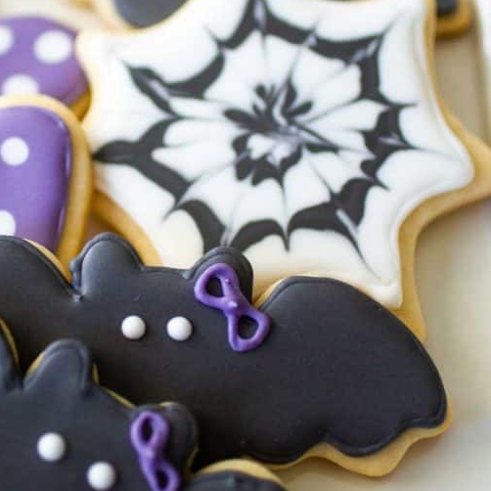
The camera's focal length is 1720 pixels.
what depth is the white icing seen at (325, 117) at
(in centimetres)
35.6 centimetres

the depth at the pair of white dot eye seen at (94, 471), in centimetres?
29.9 centimetres

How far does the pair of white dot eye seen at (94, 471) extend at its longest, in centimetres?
1.5 centimetres

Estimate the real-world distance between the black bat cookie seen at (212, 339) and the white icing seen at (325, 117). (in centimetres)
6.2 centimetres

